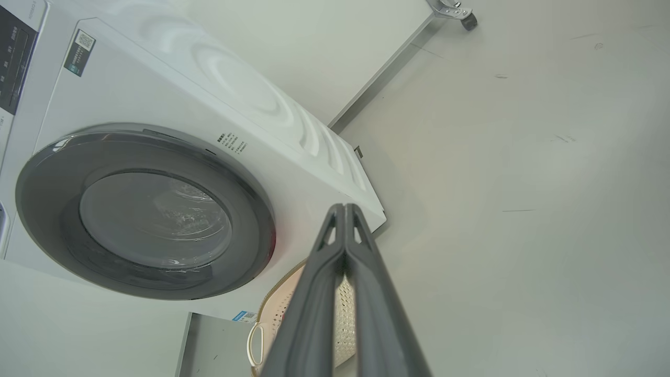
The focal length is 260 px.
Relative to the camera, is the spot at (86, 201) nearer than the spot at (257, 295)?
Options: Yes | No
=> Yes
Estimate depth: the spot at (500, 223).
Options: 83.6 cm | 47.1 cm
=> 47.1 cm
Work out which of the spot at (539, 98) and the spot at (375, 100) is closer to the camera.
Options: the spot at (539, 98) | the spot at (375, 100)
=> the spot at (539, 98)
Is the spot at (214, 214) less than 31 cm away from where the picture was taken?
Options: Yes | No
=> No
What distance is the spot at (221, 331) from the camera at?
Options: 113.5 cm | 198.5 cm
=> 113.5 cm
